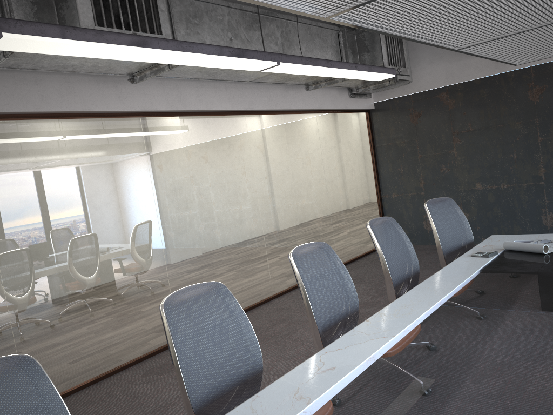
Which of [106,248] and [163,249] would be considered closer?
[106,248]

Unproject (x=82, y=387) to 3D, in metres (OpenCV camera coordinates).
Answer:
(-1.72, 1.59, 4.23)

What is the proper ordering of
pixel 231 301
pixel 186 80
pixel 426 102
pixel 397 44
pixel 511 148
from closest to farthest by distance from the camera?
1. pixel 231 301
2. pixel 186 80
3. pixel 397 44
4. pixel 511 148
5. pixel 426 102

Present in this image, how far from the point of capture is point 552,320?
7.58 ft

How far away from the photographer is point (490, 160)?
727 centimetres

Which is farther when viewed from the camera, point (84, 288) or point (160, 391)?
point (84, 288)

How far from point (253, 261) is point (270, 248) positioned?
36 cm

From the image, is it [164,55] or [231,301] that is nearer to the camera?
[231,301]

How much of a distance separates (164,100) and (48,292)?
2190mm

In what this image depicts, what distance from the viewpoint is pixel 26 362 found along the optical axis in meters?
1.70

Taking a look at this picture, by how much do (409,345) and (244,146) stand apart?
414 centimetres

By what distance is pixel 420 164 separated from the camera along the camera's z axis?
314 inches

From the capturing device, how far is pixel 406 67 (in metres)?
6.37

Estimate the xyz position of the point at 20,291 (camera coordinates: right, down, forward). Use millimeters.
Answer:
(-2100, 688, 3925)

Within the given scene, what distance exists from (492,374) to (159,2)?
10.1 feet

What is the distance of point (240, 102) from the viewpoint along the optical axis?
584 cm

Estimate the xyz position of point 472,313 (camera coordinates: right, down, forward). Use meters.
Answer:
(1.05, 0.57, 2.57)

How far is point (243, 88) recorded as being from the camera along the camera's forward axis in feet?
19.3

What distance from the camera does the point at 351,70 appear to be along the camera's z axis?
4.48 m

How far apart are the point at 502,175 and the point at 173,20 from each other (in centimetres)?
548

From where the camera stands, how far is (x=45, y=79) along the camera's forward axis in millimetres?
4065

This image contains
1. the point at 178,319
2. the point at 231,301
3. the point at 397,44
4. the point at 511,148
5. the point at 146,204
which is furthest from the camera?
the point at 511,148

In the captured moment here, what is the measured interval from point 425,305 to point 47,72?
355 centimetres
